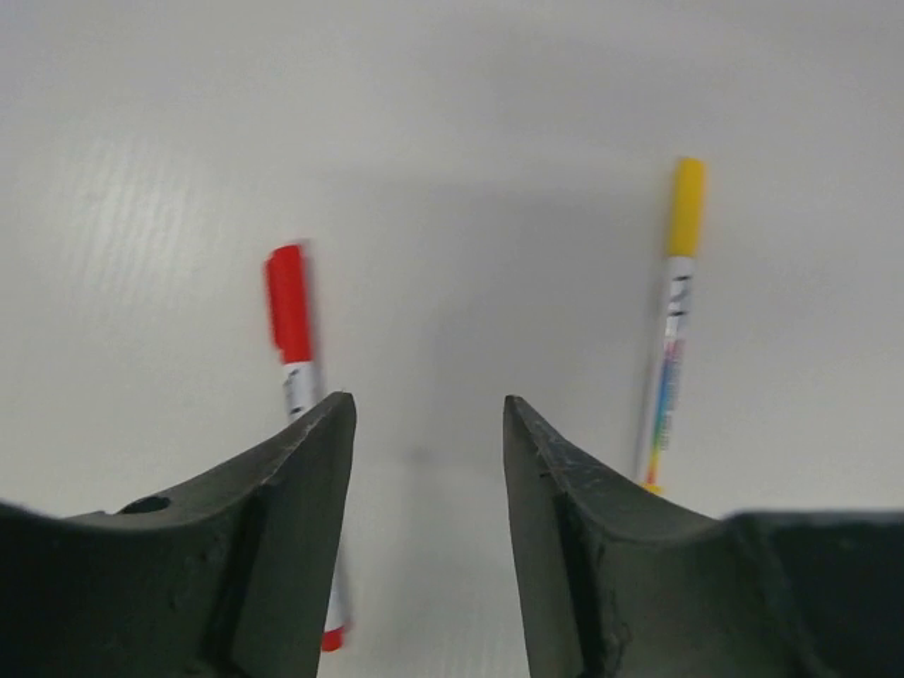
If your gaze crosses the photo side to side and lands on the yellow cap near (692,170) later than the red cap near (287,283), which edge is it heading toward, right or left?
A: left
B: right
B
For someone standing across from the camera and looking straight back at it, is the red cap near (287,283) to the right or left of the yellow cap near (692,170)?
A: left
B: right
B
